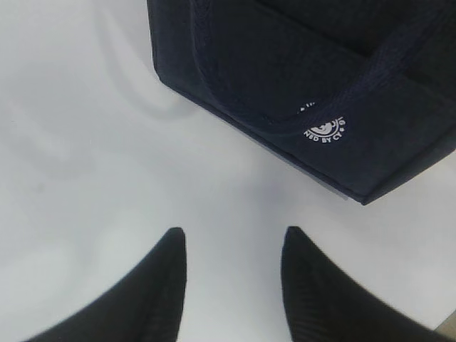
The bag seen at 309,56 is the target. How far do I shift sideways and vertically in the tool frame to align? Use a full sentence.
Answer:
To center the bag seen at 309,56 on the tool axis, the gripper moves 45mm right and 58mm up.
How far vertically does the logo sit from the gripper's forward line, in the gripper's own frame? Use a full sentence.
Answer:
Aligning the fingers with the logo, as seen in the wrist camera, takes a vertical move of 5mm up.
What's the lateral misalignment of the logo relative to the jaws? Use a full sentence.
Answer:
Measured sideways from the fingers, the position of the logo is 66mm right.
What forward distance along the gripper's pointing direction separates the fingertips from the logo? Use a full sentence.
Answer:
The gripper's remaining advance to be level with the logo is 135mm.
